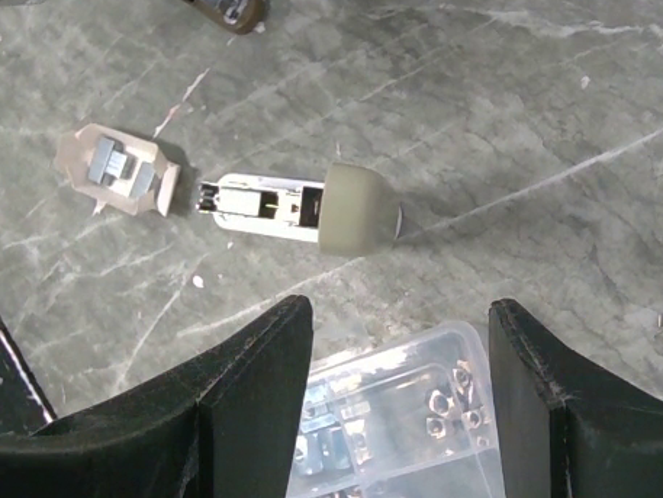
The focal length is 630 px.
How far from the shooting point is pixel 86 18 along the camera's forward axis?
41.2 cm

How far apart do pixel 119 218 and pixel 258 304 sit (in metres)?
0.111

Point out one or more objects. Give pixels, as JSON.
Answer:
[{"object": "clear box", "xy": [406, 456]}]

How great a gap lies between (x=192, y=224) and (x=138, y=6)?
0.453 feet

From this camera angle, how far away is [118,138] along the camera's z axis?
1.269ft

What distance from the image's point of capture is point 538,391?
0.084m

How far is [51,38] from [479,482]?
373 mm

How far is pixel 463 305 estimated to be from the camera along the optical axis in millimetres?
285

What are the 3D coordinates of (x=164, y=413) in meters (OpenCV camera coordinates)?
(-0.021, 0.021, 0.085)

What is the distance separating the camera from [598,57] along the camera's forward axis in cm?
25.7

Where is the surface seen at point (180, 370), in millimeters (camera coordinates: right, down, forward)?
(-23, 19, 105)

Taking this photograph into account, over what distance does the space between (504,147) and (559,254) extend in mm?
55

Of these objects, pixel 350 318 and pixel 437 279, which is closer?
pixel 437 279

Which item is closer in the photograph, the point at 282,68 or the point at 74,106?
the point at 282,68

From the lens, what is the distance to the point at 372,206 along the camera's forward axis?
7.48 inches

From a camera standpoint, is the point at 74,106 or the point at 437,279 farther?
the point at 74,106

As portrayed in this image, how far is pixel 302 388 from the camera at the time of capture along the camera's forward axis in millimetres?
141

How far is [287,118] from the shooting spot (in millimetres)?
335
